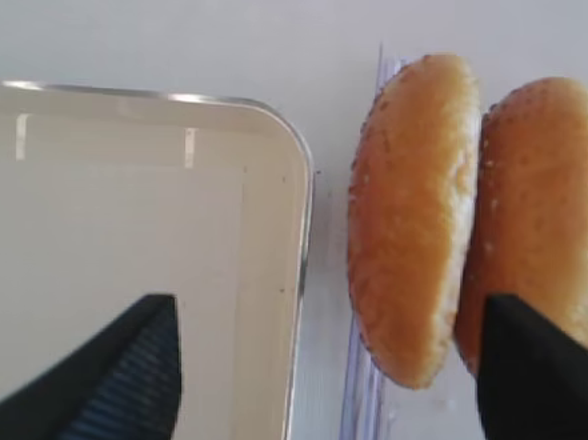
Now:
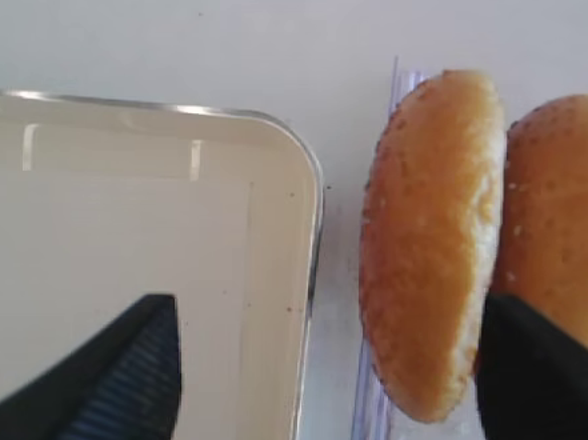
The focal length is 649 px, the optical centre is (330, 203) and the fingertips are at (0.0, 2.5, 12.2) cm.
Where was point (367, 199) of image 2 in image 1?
[353, 177]
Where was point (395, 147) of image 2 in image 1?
[378, 126]
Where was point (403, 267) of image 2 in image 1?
[387, 238]
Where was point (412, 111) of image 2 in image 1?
[394, 92]
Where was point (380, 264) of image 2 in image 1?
[366, 237]
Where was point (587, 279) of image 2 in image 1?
[558, 246]
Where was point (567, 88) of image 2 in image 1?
[546, 71]
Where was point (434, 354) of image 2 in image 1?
[416, 319]
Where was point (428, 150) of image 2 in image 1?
[408, 127]
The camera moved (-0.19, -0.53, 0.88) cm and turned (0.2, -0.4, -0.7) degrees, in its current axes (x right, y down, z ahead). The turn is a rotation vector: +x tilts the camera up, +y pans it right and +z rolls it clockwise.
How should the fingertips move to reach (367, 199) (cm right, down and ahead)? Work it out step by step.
Same point in image 1: (353, 177)
Lens distortion: small
Without the rotation = (353, 177) rotated by (-0.2, 0.4, 0.7) degrees = (358, 180)
Shift in y = 180 - 199 = -19 px
Pixels from centre = 180 - 203 = -23 px
Depth = (focal length * move down - pixels from centre * move ahead) / shift = (649 * (-0.53) - (-23) * 0.88) / (-19) = (-343.97 - (-20.24)) / (-19) = -323.73 / (-19) = 17.0 cm
Right of the camera = (x - centre x) * depth / focal length = (367 - 330) * 17.0 / 649 = 1.0 cm
Down from the camera = (y - centre y) * depth / focal length = (199 - 203) * 17.0 / 649 = -0.1 cm
Offset = (right, down, depth) - fingertips = (1.0, -0.1, 17.0) - (0.0, 2.5, 12.2) = (1.0, -2.6, 4.8) cm
Is that point where the fingertips would close? no
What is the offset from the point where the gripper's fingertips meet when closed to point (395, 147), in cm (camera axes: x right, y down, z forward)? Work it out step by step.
Same point in image 1: (378, 126)
Lens distortion: small
Without the rotation = (378, 126) rotated by (-0.2, 0.4, 0.7) degrees = (383, 129)
Shift in y = 129 - 147 = -18 px
Pixels from centre = 129 - 203 = -74 px
Depth = (focal length * move down - pixels from centre * move ahead) / shift = (649 * (-0.53) - (-74) * 0.88) / (-18) = (-343.97 - (-65.12)) / (-18) = -278.85 / (-18) = 15.5 cm
Right of the camera = (x - centre x) * depth / focal length = (395 - 330) * 15.5 / 649 = 1.6 cm
Down from the camera = (y - centre y) * depth / focal length = (147 - 203) * 15.5 / 649 = -1.3 cm
Offset = (right, down, depth) - fingertips = (1.6, -1.3, 15.5) - (0.0, 2.5, 12.2) = (1.6, -3.8, 3.3) cm
Is that point where the fingertips would close? no
